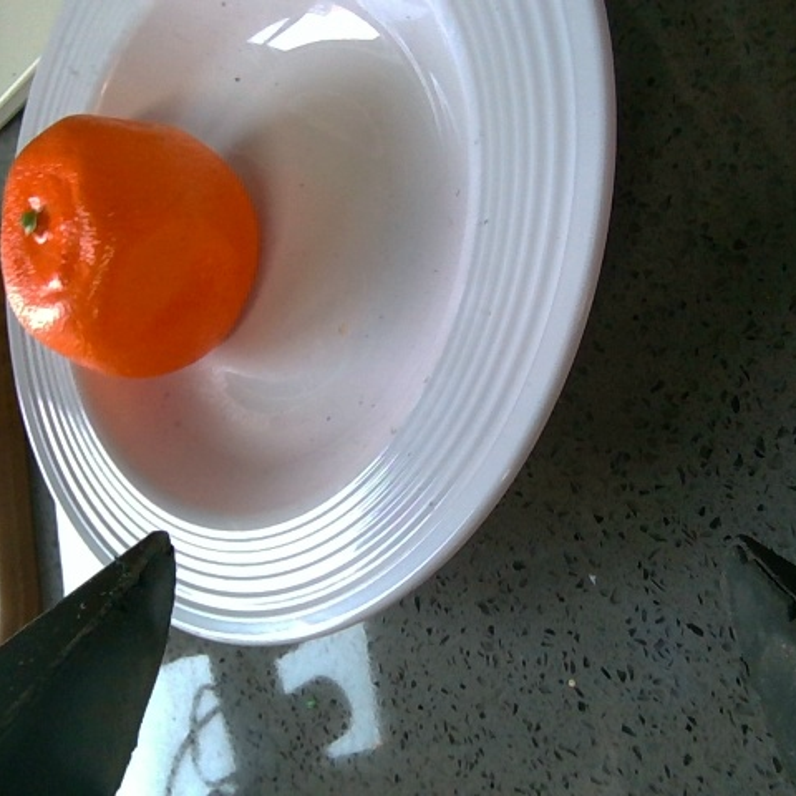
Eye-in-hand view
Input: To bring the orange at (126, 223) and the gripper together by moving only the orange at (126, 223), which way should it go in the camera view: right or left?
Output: Right.
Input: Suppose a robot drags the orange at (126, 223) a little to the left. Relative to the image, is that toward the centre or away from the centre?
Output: Away from the centre.
